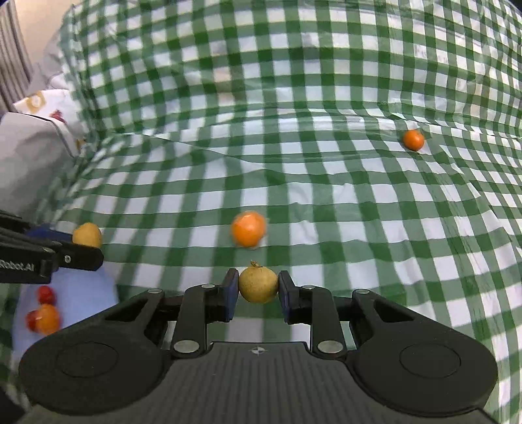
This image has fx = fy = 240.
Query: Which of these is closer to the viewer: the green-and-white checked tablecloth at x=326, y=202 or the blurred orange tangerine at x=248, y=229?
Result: the blurred orange tangerine
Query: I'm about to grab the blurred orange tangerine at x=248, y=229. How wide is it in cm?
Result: 3.9 centimetres
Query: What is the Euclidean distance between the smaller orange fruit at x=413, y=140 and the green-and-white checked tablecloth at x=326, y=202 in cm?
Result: 21.6 centimetres
